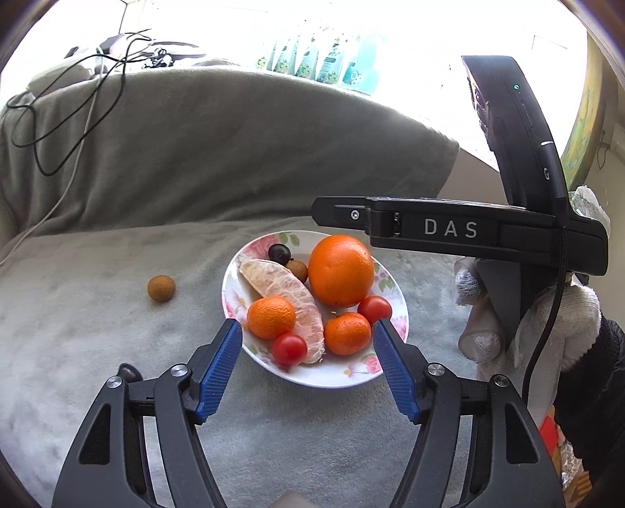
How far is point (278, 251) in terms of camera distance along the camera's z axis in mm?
238

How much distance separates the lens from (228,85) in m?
0.210

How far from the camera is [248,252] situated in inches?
9.20

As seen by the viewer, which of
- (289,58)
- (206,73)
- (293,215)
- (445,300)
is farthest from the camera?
(289,58)

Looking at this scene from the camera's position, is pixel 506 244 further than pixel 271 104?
No

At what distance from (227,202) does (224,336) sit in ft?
0.847

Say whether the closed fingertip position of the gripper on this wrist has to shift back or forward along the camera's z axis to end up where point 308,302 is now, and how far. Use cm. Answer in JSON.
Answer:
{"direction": "forward", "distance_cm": 7.6}

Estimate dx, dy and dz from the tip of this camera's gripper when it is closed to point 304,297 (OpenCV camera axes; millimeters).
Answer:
(-3, -1, 78)

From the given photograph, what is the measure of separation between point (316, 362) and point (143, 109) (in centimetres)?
32.0

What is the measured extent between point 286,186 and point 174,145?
168 millimetres

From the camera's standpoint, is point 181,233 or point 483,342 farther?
point 181,233

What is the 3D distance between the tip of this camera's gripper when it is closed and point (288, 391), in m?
0.082

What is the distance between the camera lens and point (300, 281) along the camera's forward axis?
222 mm

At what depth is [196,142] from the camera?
0.243m

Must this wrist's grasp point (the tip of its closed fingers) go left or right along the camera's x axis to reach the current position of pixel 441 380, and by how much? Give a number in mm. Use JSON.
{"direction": "right", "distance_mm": 46}

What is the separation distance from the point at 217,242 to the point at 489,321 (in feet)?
0.900

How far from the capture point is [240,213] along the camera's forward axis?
0.333 meters

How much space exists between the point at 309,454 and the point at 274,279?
0.502ft

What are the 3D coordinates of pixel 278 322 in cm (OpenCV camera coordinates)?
(-2.1, 4.5, 16.6)

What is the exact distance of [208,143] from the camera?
25.2 cm

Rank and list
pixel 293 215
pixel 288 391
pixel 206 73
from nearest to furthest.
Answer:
1. pixel 288 391
2. pixel 206 73
3. pixel 293 215

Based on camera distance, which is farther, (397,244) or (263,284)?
(263,284)

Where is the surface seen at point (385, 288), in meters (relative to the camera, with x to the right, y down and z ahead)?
(0.084, 0.032, 0.252)

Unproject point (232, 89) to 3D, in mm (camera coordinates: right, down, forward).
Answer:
(-87, -194, 215)

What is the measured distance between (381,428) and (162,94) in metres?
0.394

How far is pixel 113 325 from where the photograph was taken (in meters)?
0.159

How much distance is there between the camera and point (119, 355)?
5.69 inches
